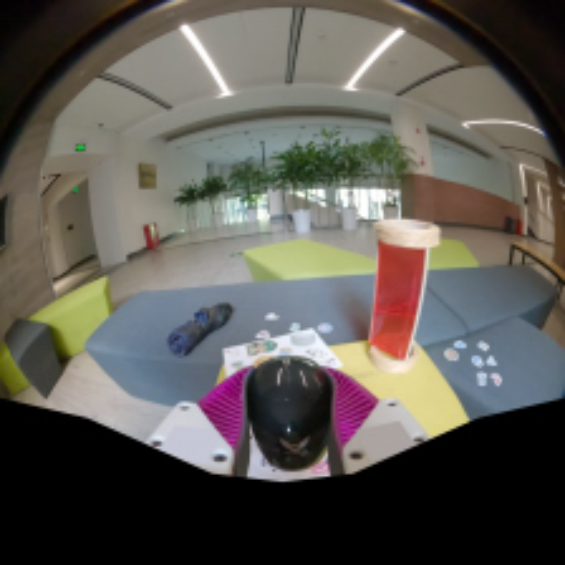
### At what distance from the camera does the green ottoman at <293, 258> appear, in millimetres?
Approximately 1165 mm.

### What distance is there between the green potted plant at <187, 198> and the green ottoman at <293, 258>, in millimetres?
Approximately 5678 mm.

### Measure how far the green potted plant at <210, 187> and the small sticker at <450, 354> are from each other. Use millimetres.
Approximately 6386 mm.

